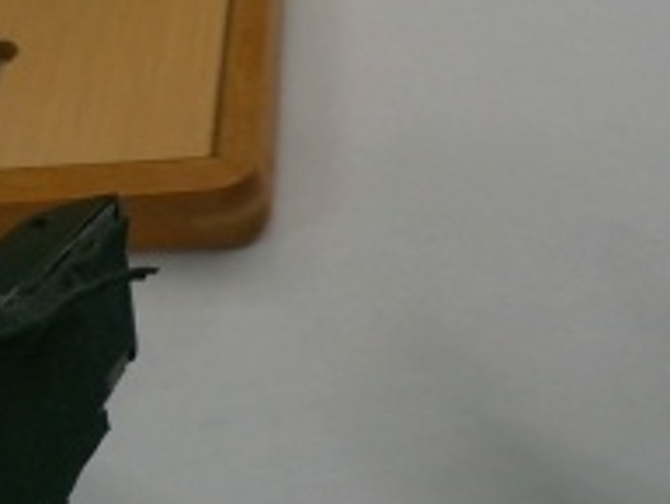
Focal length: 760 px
the board located at (22, 36) camera distance (cm) = 17.4
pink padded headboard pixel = Not visible.
